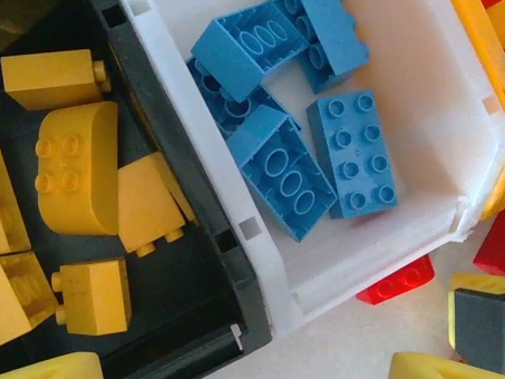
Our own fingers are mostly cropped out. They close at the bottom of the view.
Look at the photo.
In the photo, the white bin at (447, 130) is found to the right of the gripper.
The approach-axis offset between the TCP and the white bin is 13.1 cm.
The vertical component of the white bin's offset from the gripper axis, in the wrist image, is 1.6 cm up.
